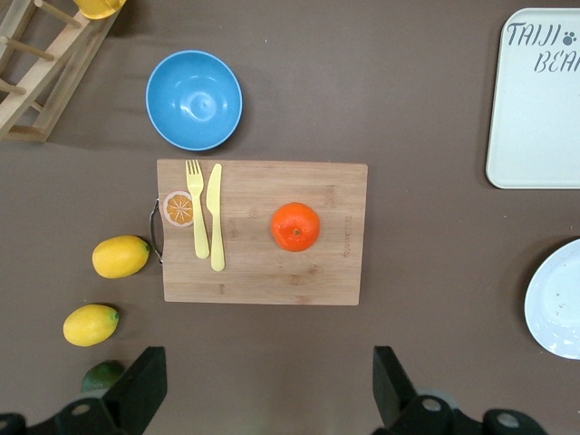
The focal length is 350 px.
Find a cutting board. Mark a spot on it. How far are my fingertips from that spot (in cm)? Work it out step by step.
Where the fingertips would meet: pixel (270, 354), depth ≈ 16.4 cm
Cutting board: pixel (263, 274), depth ≈ 58.5 cm
Ahead = object depth − fingertip depth = 58.5 − 16.4 = 42.1 cm
Right of the fingertips ≈ -3.9 cm
Down from the fingertips ≈ 2.6 cm
Distance = √(ahead² + right² + down²) = √(42.1² + (-3.9)² + 2.6²) = 42.4 cm
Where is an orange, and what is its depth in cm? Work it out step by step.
Pixel: (294, 226)
Edges: (295, 202), (295, 251)
Size in pixels = 251 − 202 = 49 px
Physical size ≈ 7.4 cm
Depth = focal length × physical size / size in pixels = 350 × 7.4 / 49 = 52.9 cm
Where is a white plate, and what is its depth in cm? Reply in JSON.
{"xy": [553, 296], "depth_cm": 60.9}
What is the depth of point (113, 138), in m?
0.551
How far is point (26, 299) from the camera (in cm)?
60.3
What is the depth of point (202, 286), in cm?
58.8
